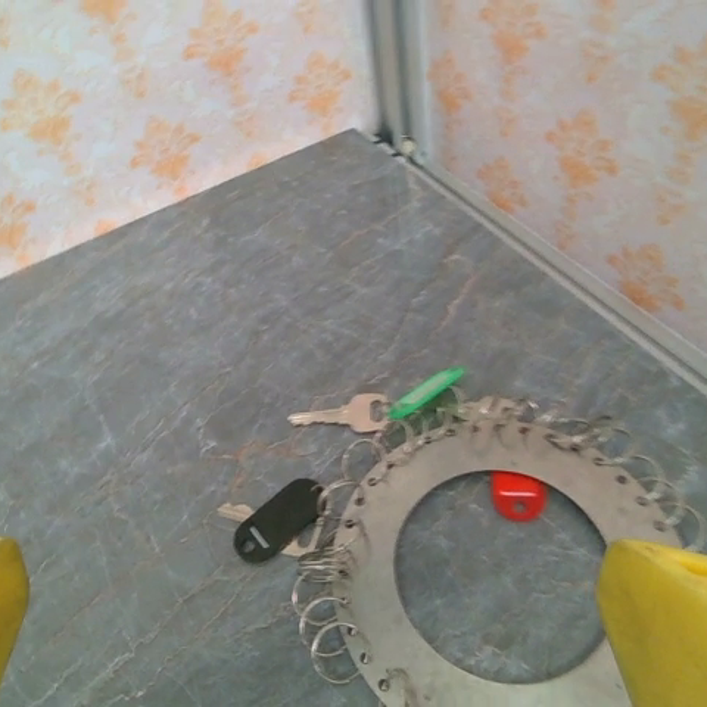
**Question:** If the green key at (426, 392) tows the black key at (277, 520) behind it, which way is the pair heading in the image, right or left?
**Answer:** right

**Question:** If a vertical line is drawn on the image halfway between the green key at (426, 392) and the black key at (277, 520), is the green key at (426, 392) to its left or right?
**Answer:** right

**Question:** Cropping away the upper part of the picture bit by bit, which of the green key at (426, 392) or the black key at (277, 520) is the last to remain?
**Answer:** the black key

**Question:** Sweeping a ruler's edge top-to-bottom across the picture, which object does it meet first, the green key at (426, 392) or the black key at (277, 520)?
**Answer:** the green key

